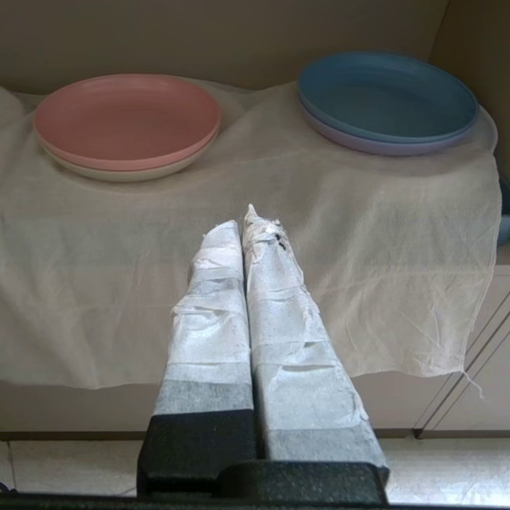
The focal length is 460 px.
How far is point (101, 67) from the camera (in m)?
0.637
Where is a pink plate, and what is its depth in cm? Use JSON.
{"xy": [127, 122], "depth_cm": 49.8}
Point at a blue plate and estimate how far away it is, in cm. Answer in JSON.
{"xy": [382, 96], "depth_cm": 53.0}
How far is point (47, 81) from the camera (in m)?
0.650
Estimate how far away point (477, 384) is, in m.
0.608
